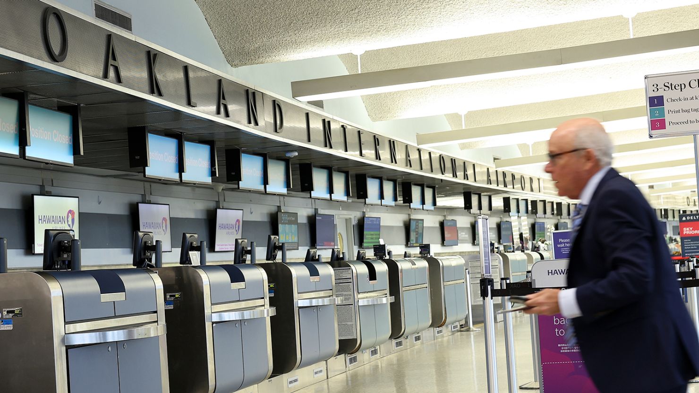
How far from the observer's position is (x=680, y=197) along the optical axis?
3356 cm

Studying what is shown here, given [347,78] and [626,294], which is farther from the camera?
[347,78]

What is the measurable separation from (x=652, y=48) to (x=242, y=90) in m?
3.62

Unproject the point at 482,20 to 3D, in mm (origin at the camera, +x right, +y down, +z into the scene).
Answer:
(1168, -1551, 6391)

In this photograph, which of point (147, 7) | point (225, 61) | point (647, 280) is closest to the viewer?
point (647, 280)

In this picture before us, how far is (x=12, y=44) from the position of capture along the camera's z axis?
374 centimetres

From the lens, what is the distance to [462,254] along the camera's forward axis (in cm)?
1722

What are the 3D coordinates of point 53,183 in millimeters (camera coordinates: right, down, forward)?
(-2604, -112, 6395)

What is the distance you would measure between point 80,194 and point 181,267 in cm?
128

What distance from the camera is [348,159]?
8.86 m

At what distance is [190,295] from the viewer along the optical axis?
6199mm

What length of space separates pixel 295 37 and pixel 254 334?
2.77 meters

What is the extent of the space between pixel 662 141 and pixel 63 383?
11.8 meters

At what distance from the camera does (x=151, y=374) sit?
5176mm

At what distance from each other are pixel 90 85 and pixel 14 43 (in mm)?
707

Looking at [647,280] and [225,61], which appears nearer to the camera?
[647,280]

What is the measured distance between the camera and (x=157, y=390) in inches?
206

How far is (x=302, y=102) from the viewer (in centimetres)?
786

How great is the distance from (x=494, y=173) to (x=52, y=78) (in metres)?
12.0

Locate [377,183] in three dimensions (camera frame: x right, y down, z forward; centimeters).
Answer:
(43, -20, 1122)

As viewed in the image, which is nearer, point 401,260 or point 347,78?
point 347,78

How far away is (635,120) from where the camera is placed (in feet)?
34.1

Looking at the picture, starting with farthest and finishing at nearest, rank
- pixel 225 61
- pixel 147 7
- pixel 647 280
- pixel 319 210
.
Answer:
pixel 319 210, pixel 225 61, pixel 147 7, pixel 647 280
